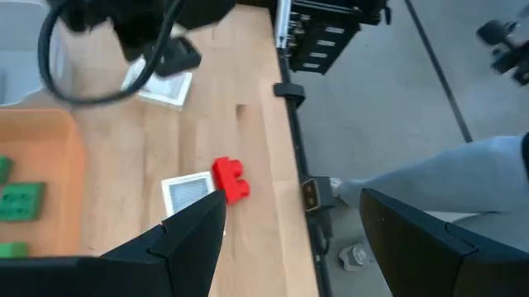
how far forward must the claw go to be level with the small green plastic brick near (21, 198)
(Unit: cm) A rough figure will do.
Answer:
About 17 cm along the axis.
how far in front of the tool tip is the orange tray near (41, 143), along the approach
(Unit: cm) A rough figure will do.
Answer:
23 cm from the fingertips.
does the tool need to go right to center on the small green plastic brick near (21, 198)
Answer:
No.
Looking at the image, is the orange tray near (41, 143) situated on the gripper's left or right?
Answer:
Left, no doubt.
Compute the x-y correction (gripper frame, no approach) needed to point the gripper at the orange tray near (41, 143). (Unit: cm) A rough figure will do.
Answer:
Go 31 cm to the left and 5 cm down.
